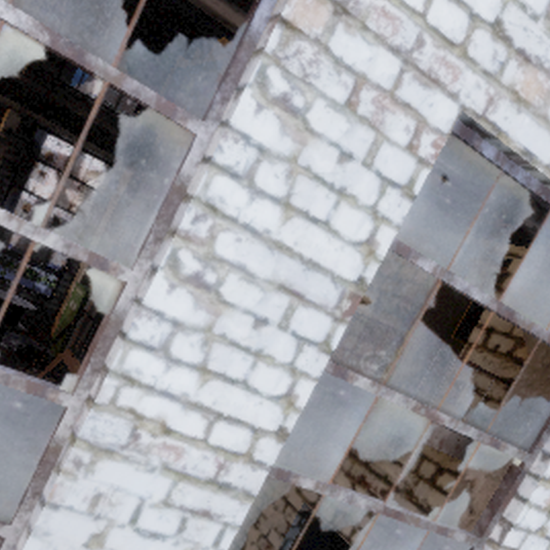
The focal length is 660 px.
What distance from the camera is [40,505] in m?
4.27

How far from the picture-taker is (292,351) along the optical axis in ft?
16.3

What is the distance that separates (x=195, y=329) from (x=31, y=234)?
50.6 inches

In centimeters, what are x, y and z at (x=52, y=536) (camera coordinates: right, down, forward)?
(-158, 187, 429)

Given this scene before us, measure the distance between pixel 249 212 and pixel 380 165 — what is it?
106cm

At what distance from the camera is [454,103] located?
5197 millimetres

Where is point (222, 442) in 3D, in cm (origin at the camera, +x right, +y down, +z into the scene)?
(-41, 127, 483)

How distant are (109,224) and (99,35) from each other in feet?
19.4

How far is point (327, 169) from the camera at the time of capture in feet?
15.7

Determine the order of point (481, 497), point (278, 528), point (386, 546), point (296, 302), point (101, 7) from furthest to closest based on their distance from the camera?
1. point (101, 7)
2. point (278, 528)
3. point (386, 546)
4. point (481, 497)
5. point (296, 302)

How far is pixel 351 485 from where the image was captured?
371 inches

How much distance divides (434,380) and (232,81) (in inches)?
264

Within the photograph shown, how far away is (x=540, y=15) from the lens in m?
5.40

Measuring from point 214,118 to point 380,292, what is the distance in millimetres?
6727

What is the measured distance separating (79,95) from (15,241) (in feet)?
68.8

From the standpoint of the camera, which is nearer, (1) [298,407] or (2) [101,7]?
(1) [298,407]

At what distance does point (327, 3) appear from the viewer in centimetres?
453

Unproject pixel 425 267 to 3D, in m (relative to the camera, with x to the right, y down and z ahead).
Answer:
(1.14, -0.02, 5.60)

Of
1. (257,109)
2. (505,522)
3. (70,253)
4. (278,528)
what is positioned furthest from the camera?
(278,528)

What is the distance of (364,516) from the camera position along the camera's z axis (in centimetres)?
902

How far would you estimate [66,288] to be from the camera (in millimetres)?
22214

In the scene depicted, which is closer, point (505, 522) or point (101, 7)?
point (505, 522)

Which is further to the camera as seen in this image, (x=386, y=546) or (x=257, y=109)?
(x=386, y=546)
